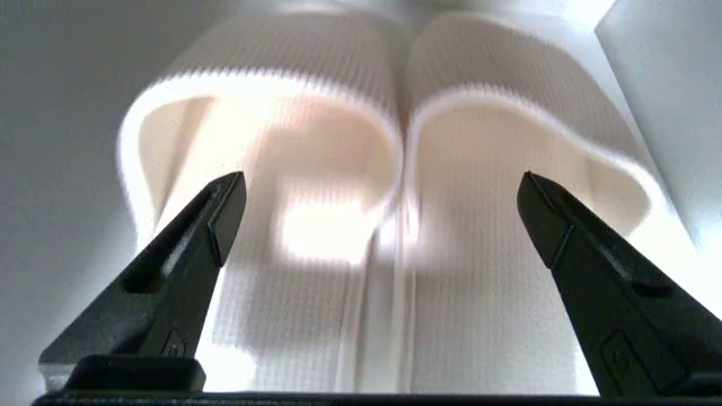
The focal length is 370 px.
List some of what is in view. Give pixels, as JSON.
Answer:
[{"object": "white slippers", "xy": [451, 226]}]

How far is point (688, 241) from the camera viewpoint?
8.50 inches

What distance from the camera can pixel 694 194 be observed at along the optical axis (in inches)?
8.60
